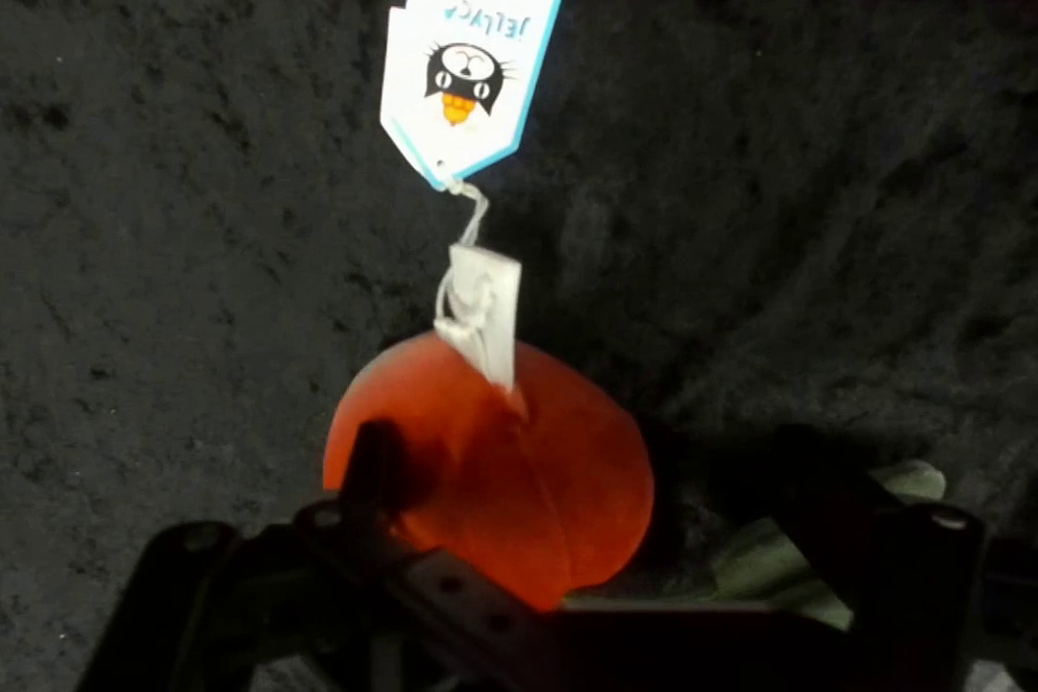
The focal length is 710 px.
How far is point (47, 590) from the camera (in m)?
0.267
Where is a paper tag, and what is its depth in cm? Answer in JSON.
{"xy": [467, 44], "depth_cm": 17.0}
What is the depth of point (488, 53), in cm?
17.1
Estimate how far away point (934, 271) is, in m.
0.190
